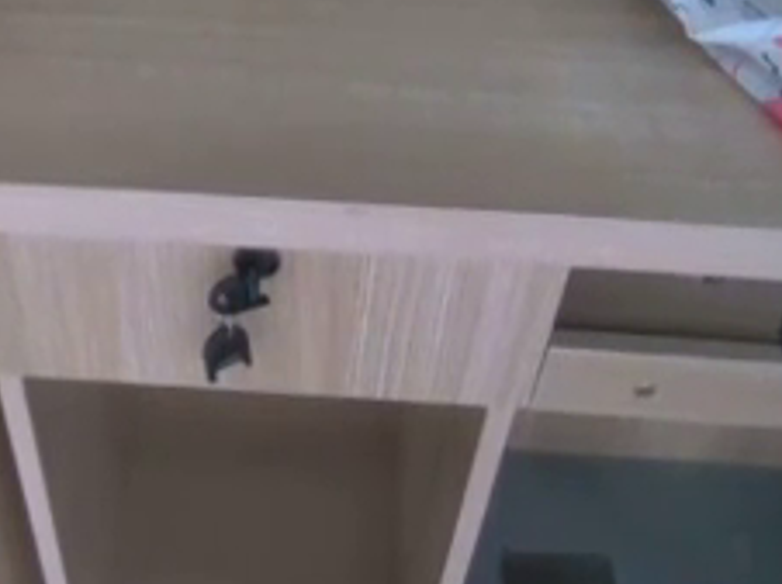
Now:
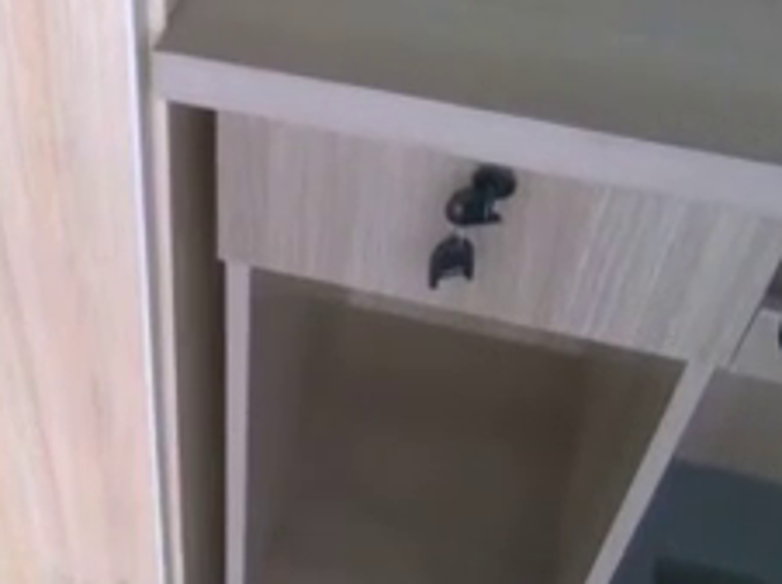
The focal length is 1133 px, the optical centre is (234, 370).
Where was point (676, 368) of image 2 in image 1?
[478, 413]
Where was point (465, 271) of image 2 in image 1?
[242, 356]
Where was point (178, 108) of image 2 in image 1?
out of view
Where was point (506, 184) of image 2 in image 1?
[270, 264]
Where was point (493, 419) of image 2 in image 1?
[317, 448]
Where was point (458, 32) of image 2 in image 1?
[193, 107]
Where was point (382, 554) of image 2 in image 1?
out of view
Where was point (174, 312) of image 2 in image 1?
out of view
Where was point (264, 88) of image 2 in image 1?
out of view
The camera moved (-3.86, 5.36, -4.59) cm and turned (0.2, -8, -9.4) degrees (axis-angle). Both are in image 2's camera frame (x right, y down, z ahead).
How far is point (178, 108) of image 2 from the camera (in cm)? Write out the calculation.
Match in image 1: out of view, so can't triangulate
Depth by eye ≈ 58.1 cm
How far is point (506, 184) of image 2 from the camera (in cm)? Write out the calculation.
Match in image 1: (270, 264)
Lens distortion: small
With the camera's turn undone = (270, 264) rotated by (-0.2, 8, 9.4) degrees = (446, 287)
Shift in y = 287 − 184 = 103 px
Pixels from centre = 287 − 370 = -83 px
Depth = (focal length × move down − pixels from centre × move ahead) / shift = (1133 × 5.36 − (-83) × (-4.59)) / 103 = (6072.88 − 380.97) / 103 = 5691.91 / 103 = 55.3 cm
